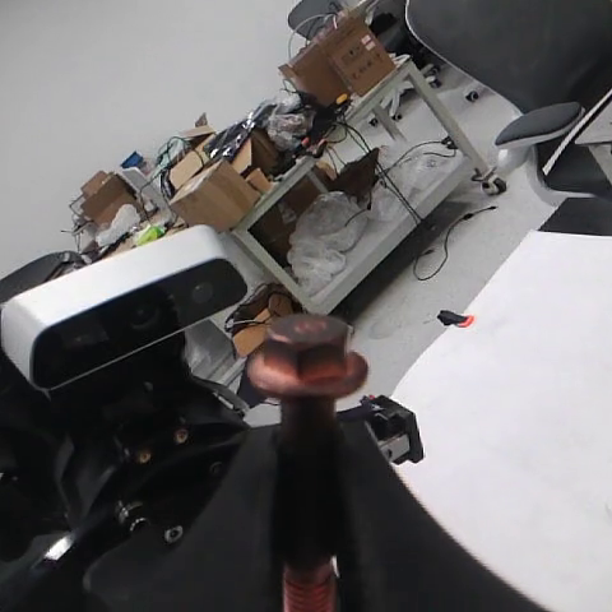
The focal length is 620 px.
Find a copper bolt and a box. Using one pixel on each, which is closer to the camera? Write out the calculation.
Copper bolt: pixel (302, 366), depth ≈ 9.7 cm
Box: pixel (217, 196), depth ≈ 217.8 cm
Comparison: 9.7 < 217.8
Closer: copper bolt
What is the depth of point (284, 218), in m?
2.804
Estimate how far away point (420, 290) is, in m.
2.414
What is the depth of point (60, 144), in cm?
342.8
